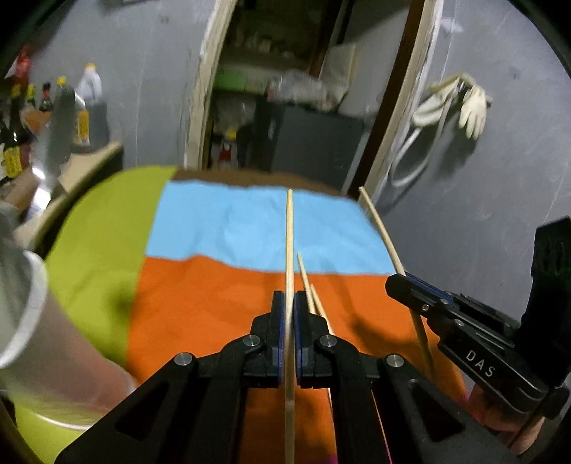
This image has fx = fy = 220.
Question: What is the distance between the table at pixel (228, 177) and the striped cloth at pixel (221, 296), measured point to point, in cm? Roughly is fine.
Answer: 25 centimeters

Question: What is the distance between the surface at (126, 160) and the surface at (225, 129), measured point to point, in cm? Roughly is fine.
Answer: 132 centimeters

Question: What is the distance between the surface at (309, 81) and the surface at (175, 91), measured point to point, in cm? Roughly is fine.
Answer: 81 centimeters

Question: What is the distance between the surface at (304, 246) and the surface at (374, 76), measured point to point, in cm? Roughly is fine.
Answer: 126 centimeters

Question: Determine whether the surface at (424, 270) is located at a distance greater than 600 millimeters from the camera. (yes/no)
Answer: yes

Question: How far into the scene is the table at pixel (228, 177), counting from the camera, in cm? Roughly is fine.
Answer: 37 centimeters

